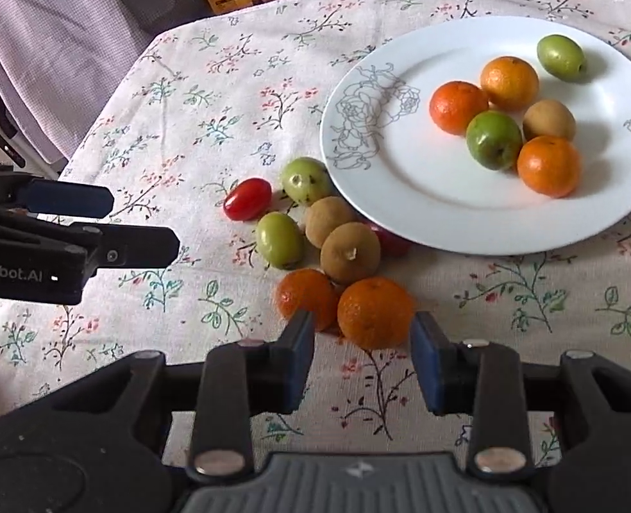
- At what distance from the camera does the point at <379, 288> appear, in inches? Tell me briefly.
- Measured from the camera, the point at <379, 288> is 7.9 in away.
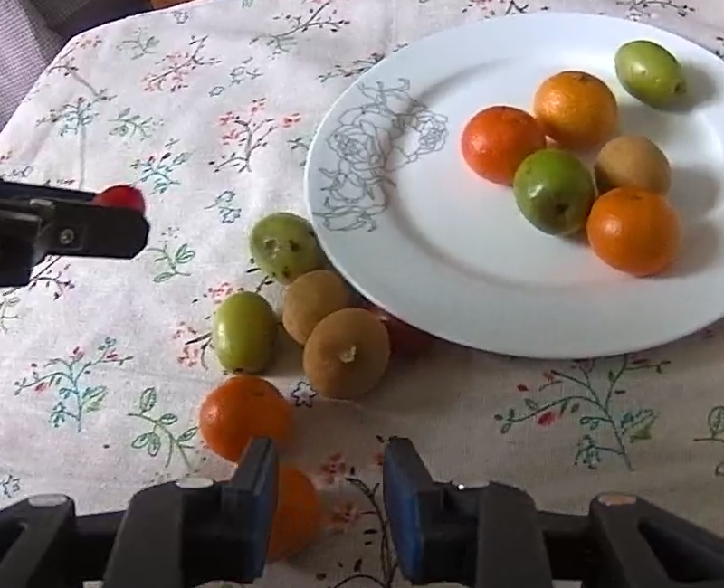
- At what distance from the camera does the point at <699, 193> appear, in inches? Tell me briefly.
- Measured from the camera, the point at <699, 193> is 9.5 in away.
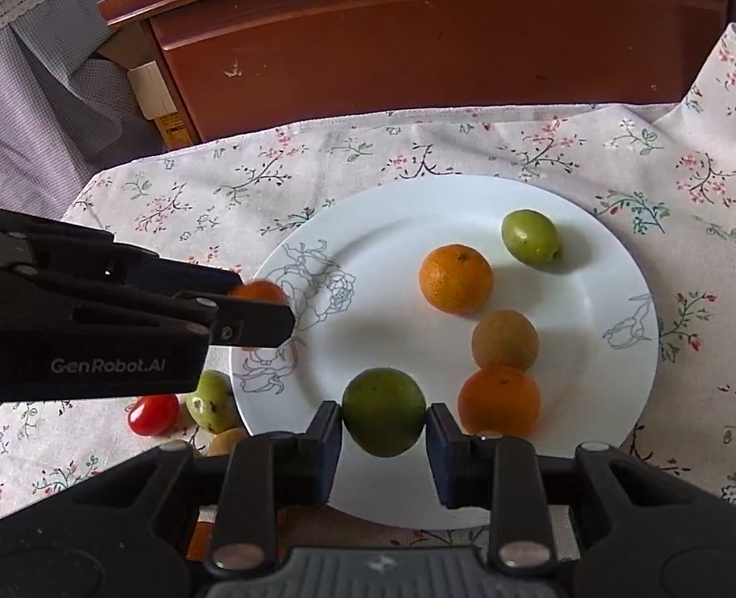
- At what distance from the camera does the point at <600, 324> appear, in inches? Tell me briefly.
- Measured from the camera, the point at <600, 324> is 8.2 in away.
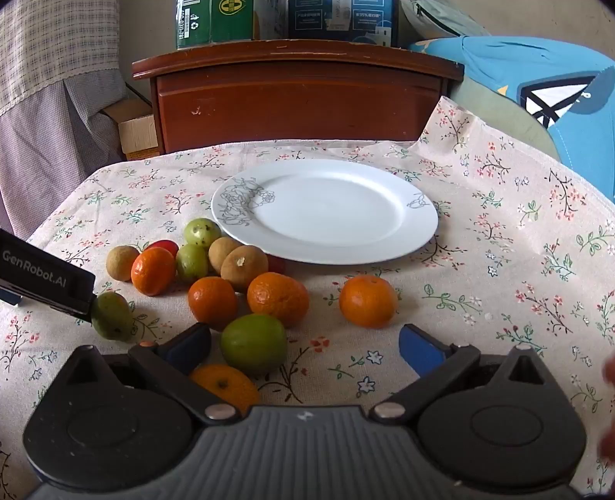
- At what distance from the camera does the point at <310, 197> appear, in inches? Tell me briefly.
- Measured from the camera, the point at <310, 197> is 11.1 in away.
